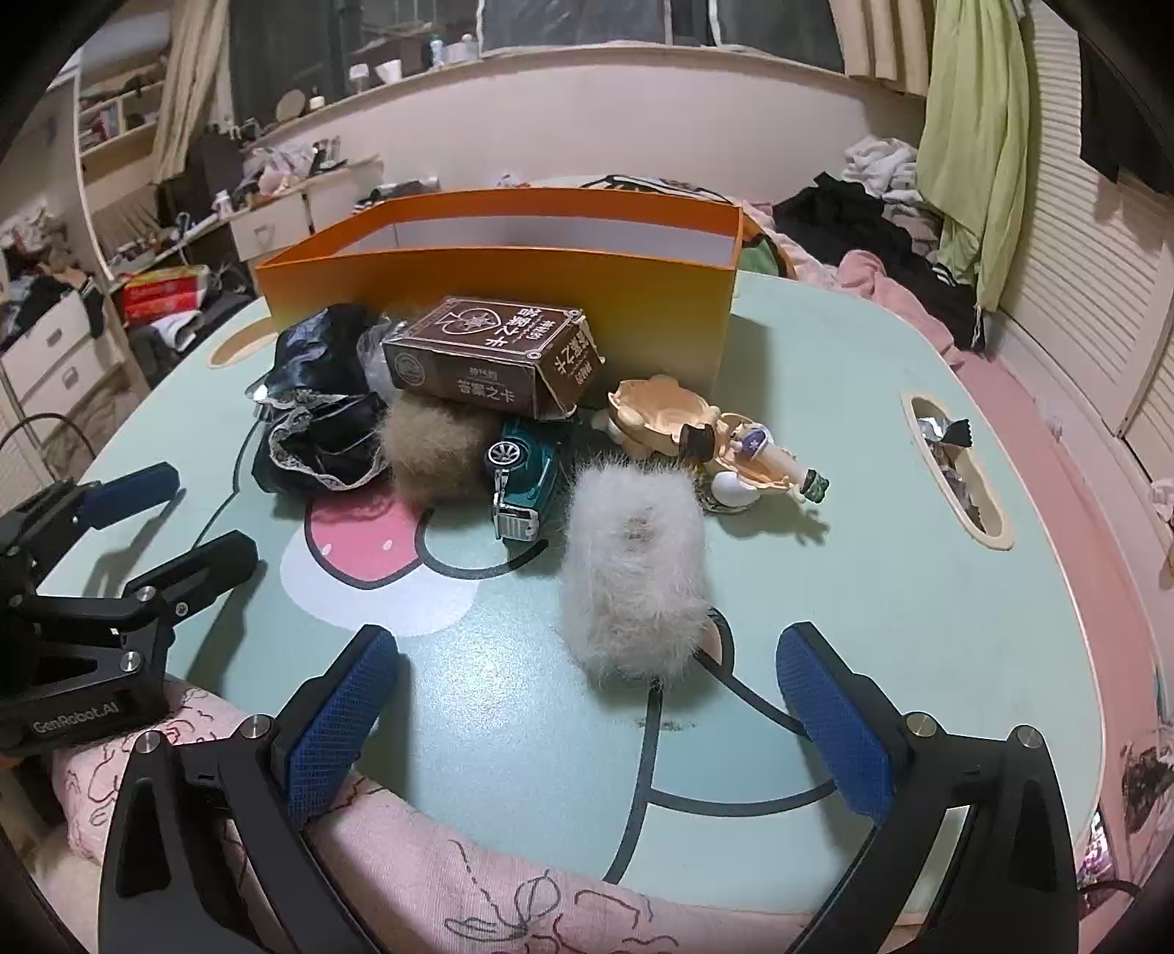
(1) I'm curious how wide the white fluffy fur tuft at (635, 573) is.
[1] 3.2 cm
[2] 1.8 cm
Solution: 1
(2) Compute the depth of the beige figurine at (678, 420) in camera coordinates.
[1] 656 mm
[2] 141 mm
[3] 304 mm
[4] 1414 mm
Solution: 2
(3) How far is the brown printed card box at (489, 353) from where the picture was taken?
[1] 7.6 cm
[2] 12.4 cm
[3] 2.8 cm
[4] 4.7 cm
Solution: 2
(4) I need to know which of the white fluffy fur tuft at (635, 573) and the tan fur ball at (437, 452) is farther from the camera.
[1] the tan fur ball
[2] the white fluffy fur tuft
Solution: 1
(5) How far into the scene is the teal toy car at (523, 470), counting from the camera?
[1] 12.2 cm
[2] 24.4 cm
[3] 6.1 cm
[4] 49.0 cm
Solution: 1
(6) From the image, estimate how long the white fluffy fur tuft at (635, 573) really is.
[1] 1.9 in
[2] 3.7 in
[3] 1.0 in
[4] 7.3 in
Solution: 1
